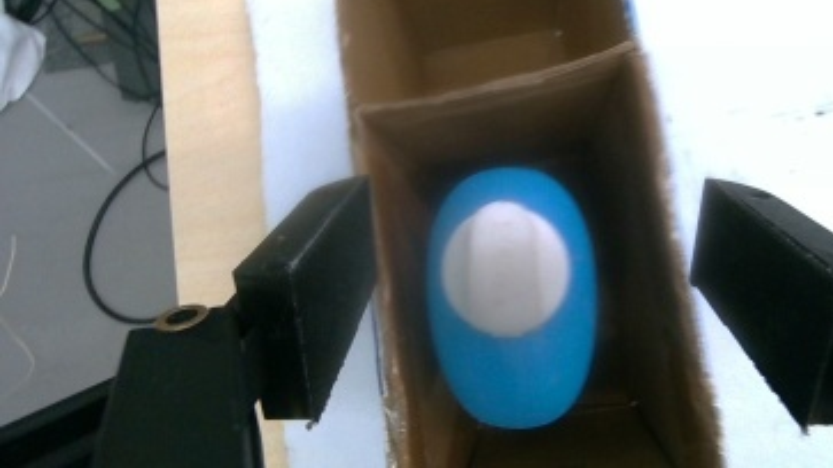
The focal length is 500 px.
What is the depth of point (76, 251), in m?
1.11
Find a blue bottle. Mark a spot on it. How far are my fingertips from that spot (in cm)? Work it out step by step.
Where the fingertips would meet: at (529, 226), depth ~ 11.4 cm
Blue bottle: at (512, 297), depth ~ 12.6 cm
Forward = object depth - fingertip depth = 12.6 - 11.4 = 1.2 cm
Right of the fingertips ~ -0.3 cm
Down from the fingertips ~ 1.9 cm
Total distance = sqrt(forward**2 + right**2 + down**2) = sqrt(1.2**2 + (-0.3)**2 + 1.9**2) = 2.3 cm
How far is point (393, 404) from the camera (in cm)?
15.4
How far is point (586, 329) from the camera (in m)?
0.15
